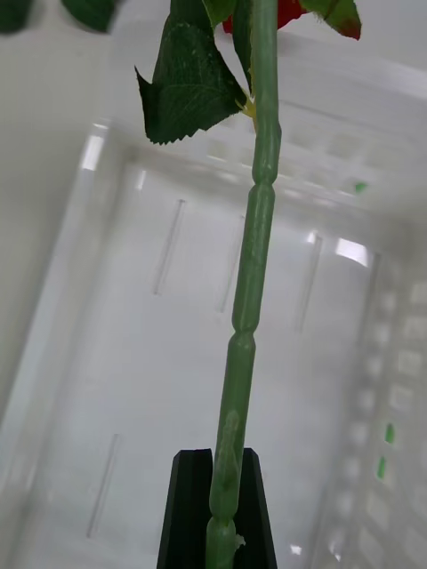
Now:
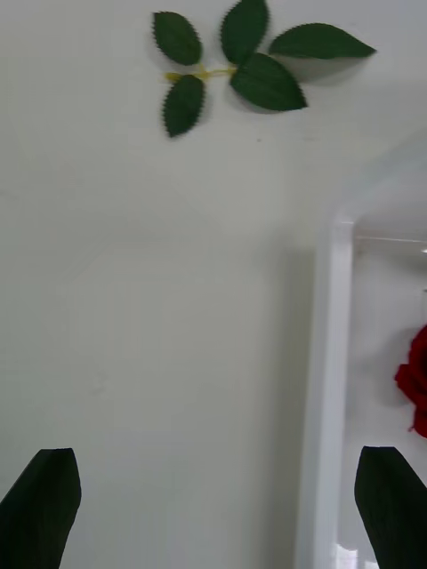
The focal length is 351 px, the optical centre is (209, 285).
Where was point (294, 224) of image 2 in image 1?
[89, 129]
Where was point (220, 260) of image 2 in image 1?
[20, 148]
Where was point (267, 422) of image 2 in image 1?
[28, 287]
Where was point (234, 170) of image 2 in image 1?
[50, 74]
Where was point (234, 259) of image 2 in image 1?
[32, 148]
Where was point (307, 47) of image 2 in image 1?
out of view
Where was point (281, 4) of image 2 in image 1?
out of view
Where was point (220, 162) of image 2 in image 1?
[39, 65]
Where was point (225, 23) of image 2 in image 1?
out of view
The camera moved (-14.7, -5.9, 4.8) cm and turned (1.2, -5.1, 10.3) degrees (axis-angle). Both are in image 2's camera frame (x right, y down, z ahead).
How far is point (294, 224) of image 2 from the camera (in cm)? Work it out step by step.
Match in image 1: (89, 129)
Lens distortion: small
Corrected for the turn = (89, 129) rotated by (-1.2, 5.1, -10.3) degrees = (100, 162)
Parallax in x = 100 - 294 = -194 px
Pixels from centre = 100 - 209 = -109 px
Depth = (focal length × move right - pixels from centre × move ahead) / parallax = (351 × (-14.7) - (-109) × 4.8) / (-194) = (-5159.7 - (-523.2)) / (-194) = -4636.5 / (-194) = 23.9 cm
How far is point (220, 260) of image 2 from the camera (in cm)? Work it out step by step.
Match in image 1: (20, 148)
Lens distortion: small
Corrected for the turn = (20, 148) rotated by (-1.2, 5.1, -10.3) degrees = (40, 194)
Parallax in x = 40 - 220 = -180 px
Pixels from centre = 40 - 209 = -169 px
Depth = (focal length × move right - pixels from centre × move ahead) / parallax = (351 × (-14.7) - (-169) × 4.8) / (-180) = (-5159.7 - (-811.2)) / (-180) = -4348.5 / (-180) = 24.2 cm
